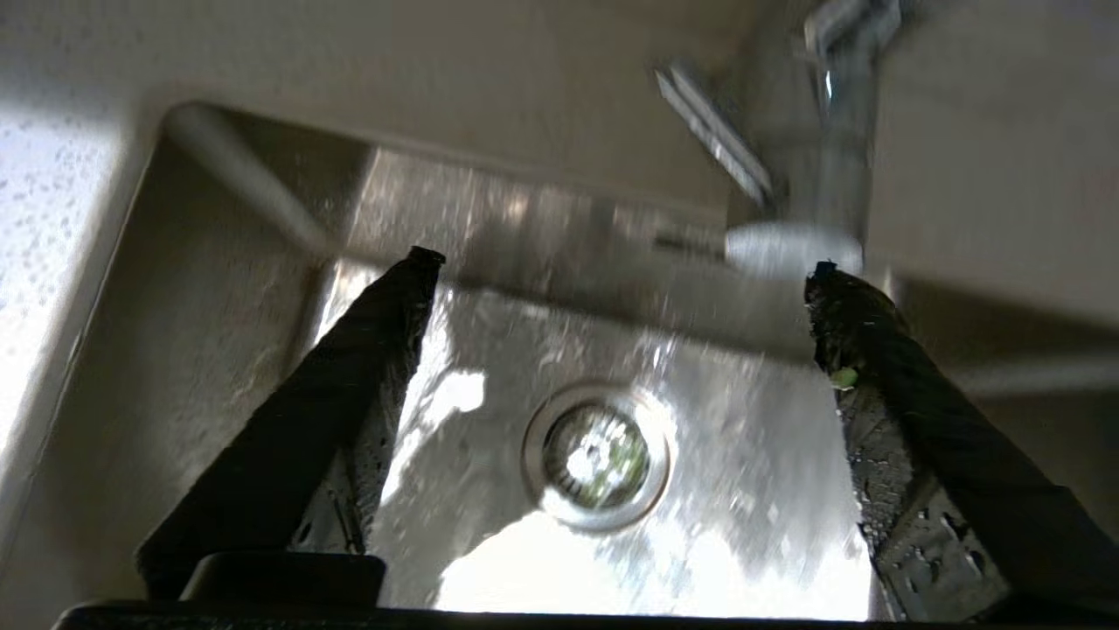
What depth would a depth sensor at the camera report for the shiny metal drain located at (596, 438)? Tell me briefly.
The shiny metal drain located at (596, 438) is at a depth of 442 millimeters.

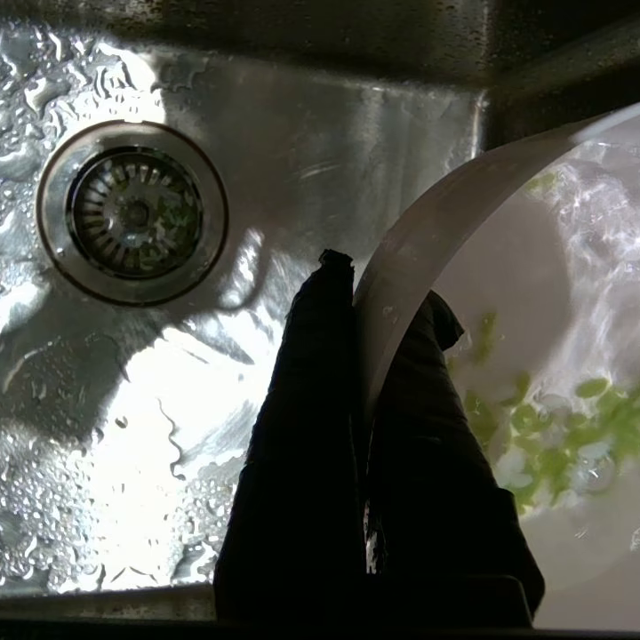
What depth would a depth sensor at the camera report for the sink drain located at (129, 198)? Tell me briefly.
The sink drain located at (129, 198) is at a depth of 366 millimeters.

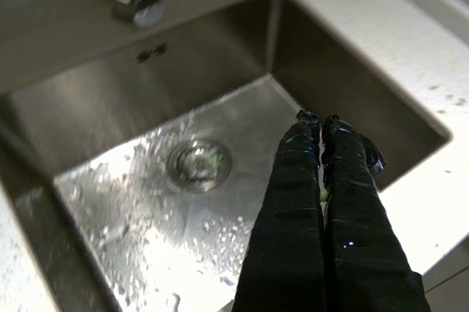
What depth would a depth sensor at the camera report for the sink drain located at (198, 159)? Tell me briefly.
The sink drain located at (198, 159) is at a depth of 731 millimeters.

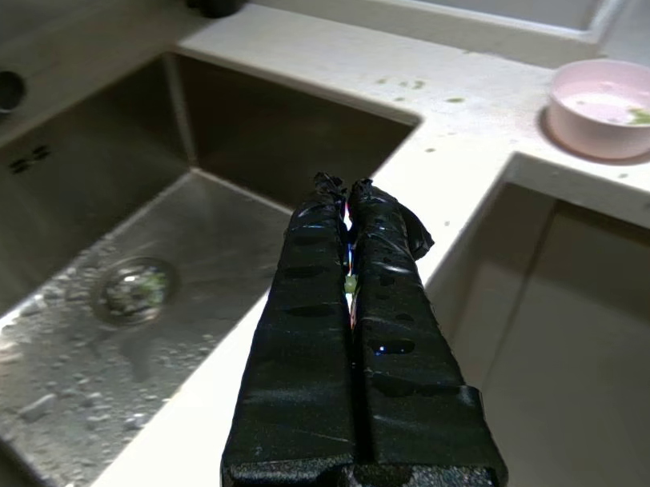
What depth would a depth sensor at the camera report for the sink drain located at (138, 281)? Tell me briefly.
The sink drain located at (138, 281) is at a depth of 713 millimeters.

